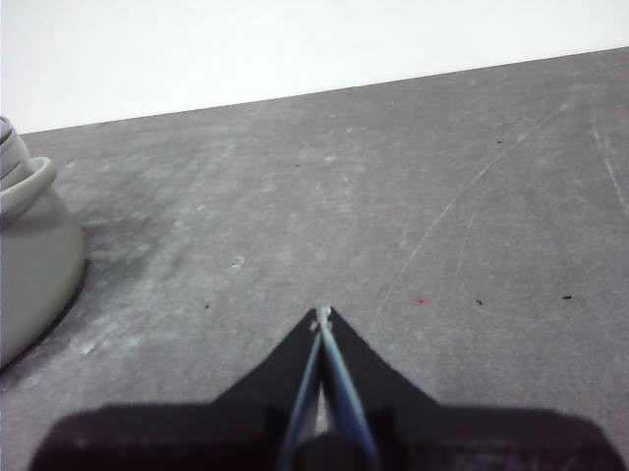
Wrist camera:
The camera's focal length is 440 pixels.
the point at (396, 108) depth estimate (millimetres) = 624
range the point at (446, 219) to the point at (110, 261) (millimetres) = 309
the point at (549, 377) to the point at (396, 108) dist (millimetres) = 462
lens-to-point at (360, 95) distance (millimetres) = 708
